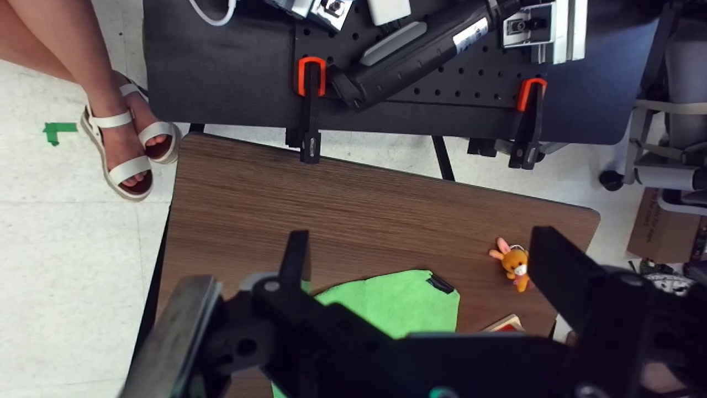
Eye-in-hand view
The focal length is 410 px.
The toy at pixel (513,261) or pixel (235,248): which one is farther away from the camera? toy at pixel (513,261)
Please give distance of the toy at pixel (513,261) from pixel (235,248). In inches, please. 16.3
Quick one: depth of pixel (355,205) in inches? 22.1
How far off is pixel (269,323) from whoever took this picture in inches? 4.1
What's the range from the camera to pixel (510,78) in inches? 20.0
